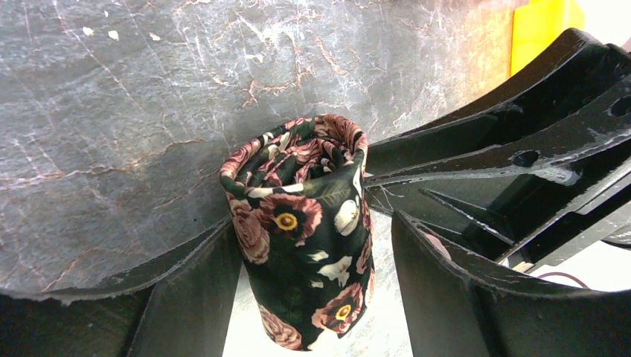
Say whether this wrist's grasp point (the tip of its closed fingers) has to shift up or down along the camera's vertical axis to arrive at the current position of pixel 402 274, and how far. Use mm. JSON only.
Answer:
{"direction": "down", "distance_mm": 19}

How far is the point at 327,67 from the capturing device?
185 mm

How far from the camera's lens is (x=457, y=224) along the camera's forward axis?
16.6 cm

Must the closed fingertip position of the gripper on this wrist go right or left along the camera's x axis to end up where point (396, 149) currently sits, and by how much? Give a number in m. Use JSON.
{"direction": "right", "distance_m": 0.044}

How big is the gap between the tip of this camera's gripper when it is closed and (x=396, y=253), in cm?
3.9

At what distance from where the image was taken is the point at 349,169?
4.33 inches

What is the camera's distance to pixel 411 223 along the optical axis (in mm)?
123

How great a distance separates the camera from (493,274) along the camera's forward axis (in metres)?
0.08

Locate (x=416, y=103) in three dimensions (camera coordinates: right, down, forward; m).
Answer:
(0.080, -0.063, 0.268)

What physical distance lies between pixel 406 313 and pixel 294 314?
0.04m

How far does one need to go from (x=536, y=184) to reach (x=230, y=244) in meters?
0.14

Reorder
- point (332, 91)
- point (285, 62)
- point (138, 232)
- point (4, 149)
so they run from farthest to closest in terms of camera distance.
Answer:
point (332, 91) → point (285, 62) → point (138, 232) → point (4, 149)

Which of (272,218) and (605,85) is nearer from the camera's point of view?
(272,218)

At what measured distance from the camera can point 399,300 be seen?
0.28 metres

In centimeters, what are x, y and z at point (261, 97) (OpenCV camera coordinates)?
(-2.8, -4.0, 15.4)

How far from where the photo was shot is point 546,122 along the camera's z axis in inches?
6.04

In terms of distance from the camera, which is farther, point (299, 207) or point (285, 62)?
point (285, 62)

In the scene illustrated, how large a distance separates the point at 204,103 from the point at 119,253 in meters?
0.07

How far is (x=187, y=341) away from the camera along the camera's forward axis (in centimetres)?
8.4

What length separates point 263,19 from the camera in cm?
15.0

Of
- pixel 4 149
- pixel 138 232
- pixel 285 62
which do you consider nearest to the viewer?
pixel 4 149

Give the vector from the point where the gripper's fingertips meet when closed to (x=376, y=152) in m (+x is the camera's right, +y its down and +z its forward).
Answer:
(0.033, -0.034, 0.031)

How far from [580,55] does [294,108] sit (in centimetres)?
13.1

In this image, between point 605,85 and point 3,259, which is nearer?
point 3,259

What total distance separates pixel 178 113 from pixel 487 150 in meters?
0.13

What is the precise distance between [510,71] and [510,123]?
1.256 feet

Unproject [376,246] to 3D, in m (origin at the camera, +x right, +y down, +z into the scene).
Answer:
(0.043, 0.051, 0.246)
